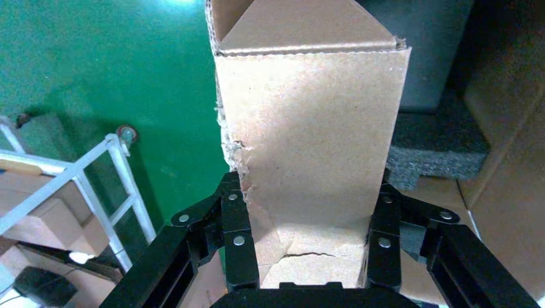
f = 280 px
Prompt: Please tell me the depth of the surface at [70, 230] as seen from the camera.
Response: 106.5 cm

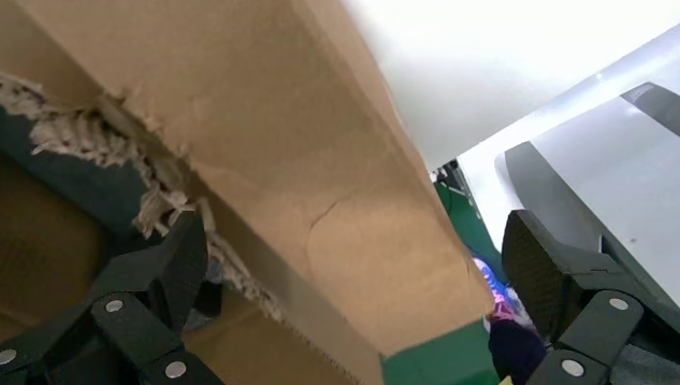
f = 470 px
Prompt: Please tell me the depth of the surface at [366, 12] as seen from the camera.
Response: 38.3 cm

